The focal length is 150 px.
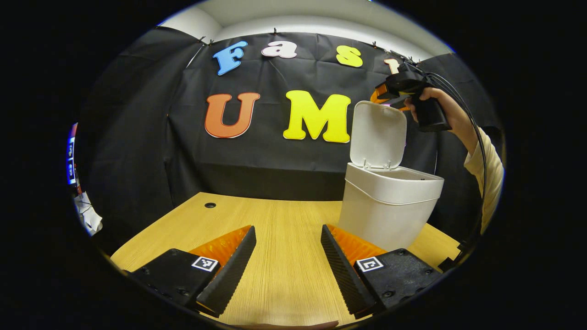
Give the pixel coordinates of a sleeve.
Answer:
(494, 170)

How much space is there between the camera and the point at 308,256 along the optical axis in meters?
0.34

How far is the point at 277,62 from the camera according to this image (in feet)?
2.15

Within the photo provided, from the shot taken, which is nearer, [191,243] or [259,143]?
[191,243]

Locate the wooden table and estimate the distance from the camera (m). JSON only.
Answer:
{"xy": [275, 220], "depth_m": 0.540}

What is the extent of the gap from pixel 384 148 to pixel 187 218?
0.72 m

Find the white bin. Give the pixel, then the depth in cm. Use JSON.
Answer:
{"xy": [390, 215], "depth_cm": 19.8}

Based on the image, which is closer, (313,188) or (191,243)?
(191,243)

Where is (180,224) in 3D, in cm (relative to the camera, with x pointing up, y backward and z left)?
(-23.4, -38.2, 39.6)

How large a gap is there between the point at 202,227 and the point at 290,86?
0.84 meters

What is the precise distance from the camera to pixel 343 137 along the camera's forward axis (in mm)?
718

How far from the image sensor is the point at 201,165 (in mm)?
688

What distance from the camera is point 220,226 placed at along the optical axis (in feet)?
1.44

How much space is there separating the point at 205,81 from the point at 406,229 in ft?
3.70

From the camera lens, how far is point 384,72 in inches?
25.45

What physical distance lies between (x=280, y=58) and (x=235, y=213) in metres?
0.98

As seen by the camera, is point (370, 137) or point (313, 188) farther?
point (313, 188)

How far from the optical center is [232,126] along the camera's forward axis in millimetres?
687

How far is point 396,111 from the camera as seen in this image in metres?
0.29

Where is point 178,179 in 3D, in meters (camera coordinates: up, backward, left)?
(-0.080, -0.674, 0.659)
